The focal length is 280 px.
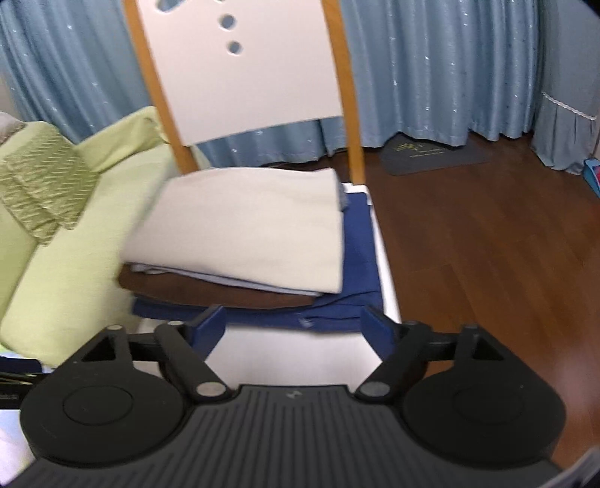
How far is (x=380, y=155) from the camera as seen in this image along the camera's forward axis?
1.291m

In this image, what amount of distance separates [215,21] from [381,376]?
52.0 centimetres

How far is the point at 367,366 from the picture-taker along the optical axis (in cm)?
29.7

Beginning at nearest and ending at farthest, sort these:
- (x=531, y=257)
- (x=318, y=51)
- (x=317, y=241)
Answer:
1. (x=317, y=241)
2. (x=318, y=51)
3. (x=531, y=257)

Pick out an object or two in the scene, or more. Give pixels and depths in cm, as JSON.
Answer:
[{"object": "navy garment", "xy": [359, 262], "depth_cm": 30.5}, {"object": "dark mat", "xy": [435, 154], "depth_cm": 122.4}, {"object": "seat", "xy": [300, 356], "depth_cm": 32.2}, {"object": "cream garment", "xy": [247, 229], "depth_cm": 30.9}]

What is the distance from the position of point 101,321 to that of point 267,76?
585 mm

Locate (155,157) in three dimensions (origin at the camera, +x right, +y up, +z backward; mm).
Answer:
(-533, 331, -918)

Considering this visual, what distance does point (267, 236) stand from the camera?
0.994 feet

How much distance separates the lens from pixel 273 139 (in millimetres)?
1261

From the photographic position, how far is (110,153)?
96.5 cm

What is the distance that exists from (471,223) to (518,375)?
1.052 m

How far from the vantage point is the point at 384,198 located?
43.14 inches

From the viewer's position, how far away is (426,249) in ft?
2.911

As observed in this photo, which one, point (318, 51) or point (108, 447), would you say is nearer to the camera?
point (108, 447)

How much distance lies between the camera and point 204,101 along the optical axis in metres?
0.445

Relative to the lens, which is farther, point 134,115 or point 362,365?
point 134,115

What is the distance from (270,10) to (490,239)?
97.0 cm

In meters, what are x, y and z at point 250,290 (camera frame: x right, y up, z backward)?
(-0.050, -0.048, -0.293)
